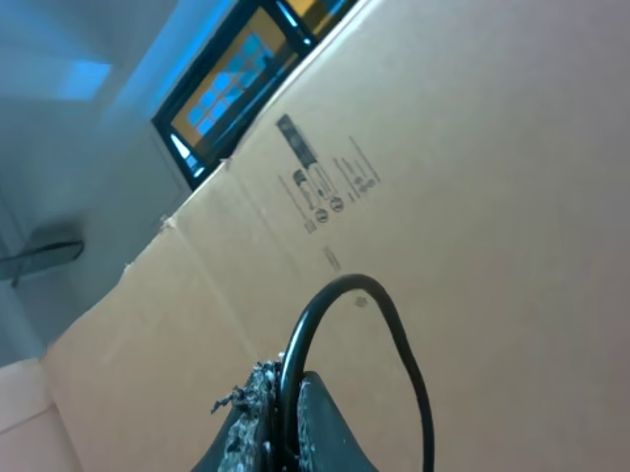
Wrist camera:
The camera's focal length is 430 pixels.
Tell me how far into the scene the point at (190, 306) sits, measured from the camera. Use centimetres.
63.6 centimetres.
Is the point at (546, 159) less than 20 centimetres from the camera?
No
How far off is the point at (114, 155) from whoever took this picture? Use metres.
Estimated at 3.571 metres.
